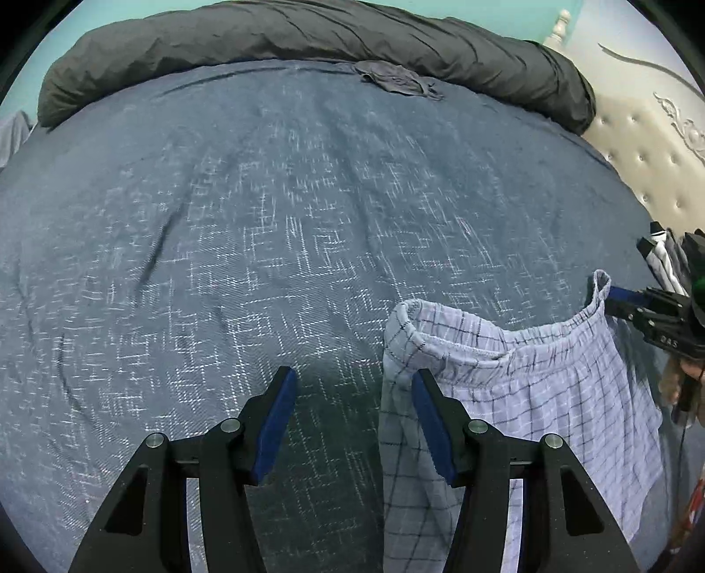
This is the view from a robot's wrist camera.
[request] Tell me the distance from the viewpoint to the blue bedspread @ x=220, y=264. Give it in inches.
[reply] 5.9 inches
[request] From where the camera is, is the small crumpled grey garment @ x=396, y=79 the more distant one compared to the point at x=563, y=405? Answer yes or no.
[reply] Yes
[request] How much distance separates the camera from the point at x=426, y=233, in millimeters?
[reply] 197 millimeters
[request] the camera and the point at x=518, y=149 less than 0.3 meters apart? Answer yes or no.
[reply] No
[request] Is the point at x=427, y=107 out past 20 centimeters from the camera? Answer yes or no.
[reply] Yes
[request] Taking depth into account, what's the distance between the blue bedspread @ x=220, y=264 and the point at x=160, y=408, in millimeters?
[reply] 89 millimeters
